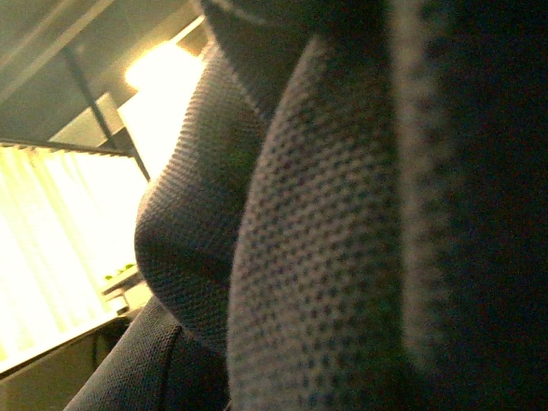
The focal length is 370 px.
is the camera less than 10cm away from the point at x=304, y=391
yep
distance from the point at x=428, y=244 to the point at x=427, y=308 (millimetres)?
9mm
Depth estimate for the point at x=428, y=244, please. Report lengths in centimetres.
5.2cm
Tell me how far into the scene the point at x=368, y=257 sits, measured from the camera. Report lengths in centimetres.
5.5cm
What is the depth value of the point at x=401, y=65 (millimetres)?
53mm
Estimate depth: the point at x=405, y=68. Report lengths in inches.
2.1in
